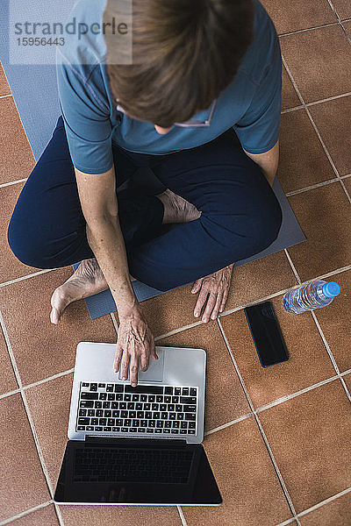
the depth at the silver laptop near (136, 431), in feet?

roughly 5.6 ft

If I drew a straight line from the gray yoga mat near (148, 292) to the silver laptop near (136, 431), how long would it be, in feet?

roughly 1.1 ft

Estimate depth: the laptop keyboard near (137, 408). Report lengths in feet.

roughly 5.7 ft

